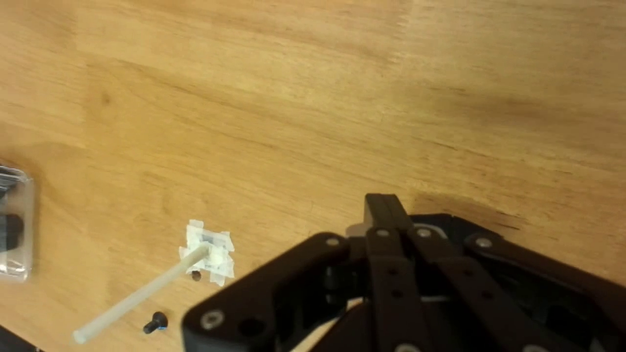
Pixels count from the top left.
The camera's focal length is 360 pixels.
<question>Please tell me the depth of the dark screw at (157,322) as seen from the camera.
1: 121 inches
2: 25 inches
3: 55 inches
4: 12 inches</question>
<answer>4</answer>
<question>What's the z-distance of the surface at (92,52) from the camera?
1: 20 inches
2: 11 inches
3: 6 inches
4: 3 inches</question>
<answer>2</answer>
<question>What's the distance to the surface at (107,94) from the camera position?
1: 11 inches
2: 20 inches</question>
<answer>1</answer>
<question>Please report the distance between the lens and the surface at (328,139).
1: 17 inches
2: 9 inches</question>
<answer>2</answer>
<question>The surface at (257,18) and the surface at (433,260): which one is nearer to the camera?
1: the surface at (257,18)
2: the surface at (433,260)</question>
<answer>2</answer>
<question>Estimate the camera's range to the surface at (170,314).
1: 24 inches
2: 12 inches</question>
<answer>2</answer>
<question>How far is the surface at (433,260) to the dark screw at (157,322)?
1: 10 inches
2: 3 inches
3: 6 inches
4: 2 inches</question>
<answer>1</answer>
<question>What is the distance between the camera and the surface at (389,94)?
1: 2 inches
2: 16 inches
3: 8 inches
4: 4 inches</question>
<answer>3</answer>
